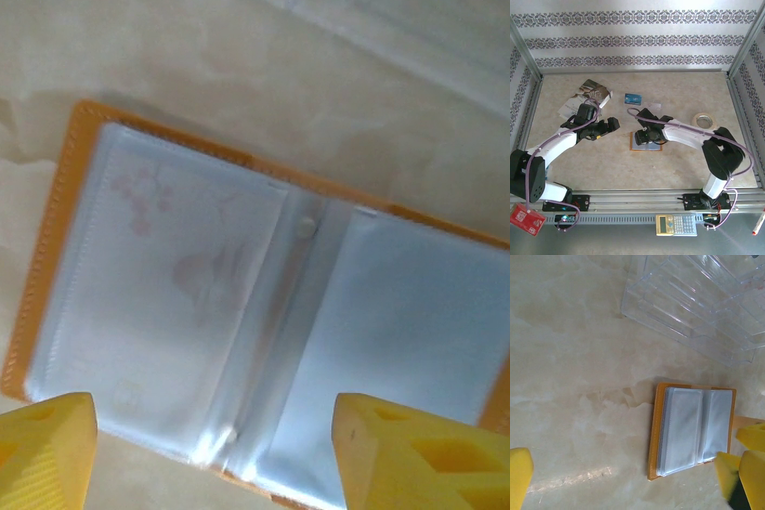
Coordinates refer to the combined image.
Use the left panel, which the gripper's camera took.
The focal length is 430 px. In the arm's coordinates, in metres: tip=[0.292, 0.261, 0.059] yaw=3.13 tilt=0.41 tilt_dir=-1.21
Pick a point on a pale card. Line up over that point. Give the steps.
Pale card: at (164, 304)
Where the gripper would land: (234, 359)
Gap right in the image ≈ -0.022 m
Gap up in the image ≈ 0.018 m
Image right, in the arm's axes = (cos(yaw), sin(yaw)) = (cos(3.13), sin(3.13)) = (-1.000, 0.012)
Image up, in the arm's axes = (-sin(yaw), cos(yaw)) = (-0.012, -1.000)
Move = gap right * image right + gap up * image up = -0.022 * (-1.000, 0.012) + 0.018 * (-0.012, -1.000) = (0.022, -0.018) m
Goal = tip + move = (0.292, 0.261) + (0.022, -0.018) = (0.314, 0.243) m
Distance to move = sqrt(0.022^2 + (-0.018)^2) = 0.028 m
Lined up already (within 0.02 m)? 0.028 >= 0.02, so no
